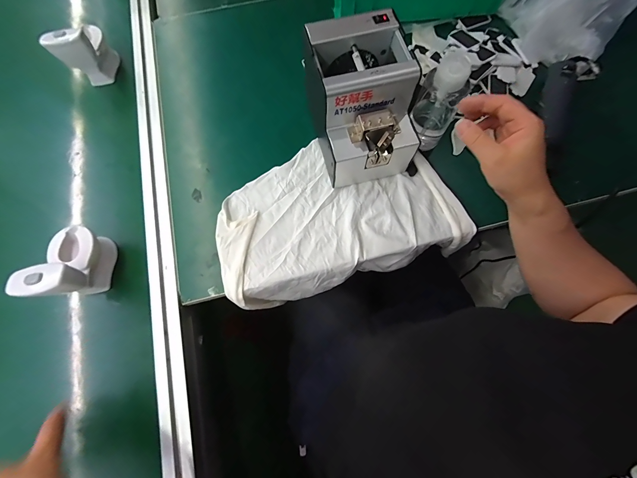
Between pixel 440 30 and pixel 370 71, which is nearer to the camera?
pixel 370 71

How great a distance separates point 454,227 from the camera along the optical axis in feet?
1.392

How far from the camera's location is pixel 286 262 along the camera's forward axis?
41.7 cm

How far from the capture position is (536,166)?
0.296 meters

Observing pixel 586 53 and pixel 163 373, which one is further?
pixel 586 53

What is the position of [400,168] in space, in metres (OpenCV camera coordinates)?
(0.134, -0.115, 0.448)

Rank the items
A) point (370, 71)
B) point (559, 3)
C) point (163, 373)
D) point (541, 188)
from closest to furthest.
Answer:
point (541, 188)
point (370, 71)
point (163, 373)
point (559, 3)

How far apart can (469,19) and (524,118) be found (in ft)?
1.322

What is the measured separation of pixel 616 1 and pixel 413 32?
320 mm

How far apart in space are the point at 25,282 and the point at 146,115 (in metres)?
0.330

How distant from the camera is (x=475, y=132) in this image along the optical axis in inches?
12.15

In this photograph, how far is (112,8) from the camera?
0.587 meters

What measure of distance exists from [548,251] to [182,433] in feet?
1.711

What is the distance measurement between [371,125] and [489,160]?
0.148 meters

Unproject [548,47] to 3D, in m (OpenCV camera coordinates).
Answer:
(0.419, -0.349, 0.498)

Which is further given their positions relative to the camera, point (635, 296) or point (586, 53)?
point (586, 53)

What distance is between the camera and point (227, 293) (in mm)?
404

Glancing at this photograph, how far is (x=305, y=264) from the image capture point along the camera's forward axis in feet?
1.365

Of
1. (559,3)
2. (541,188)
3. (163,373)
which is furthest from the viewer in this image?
(559,3)

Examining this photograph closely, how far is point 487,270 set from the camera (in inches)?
33.82

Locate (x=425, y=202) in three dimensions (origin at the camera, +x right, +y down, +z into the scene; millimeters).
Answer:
(170, -58, 437)

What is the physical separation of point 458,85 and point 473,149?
0.341 ft

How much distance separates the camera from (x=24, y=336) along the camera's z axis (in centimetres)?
109.2
